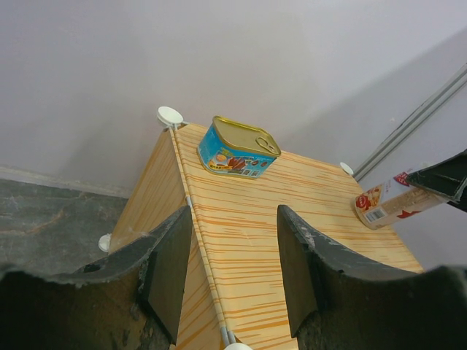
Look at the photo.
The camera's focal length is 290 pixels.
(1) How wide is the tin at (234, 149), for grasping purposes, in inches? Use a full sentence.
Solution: The tin at (234, 149) has a width of 3.8 inches.
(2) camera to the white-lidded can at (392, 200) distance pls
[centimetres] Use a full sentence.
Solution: The camera is separated from the white-lidded can at (392, 200) by 42.6 centimetres.
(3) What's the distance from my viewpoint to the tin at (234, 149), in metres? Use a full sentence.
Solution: From where the picture was taken, the tin at (234, 149) is about 0.328 metres away.
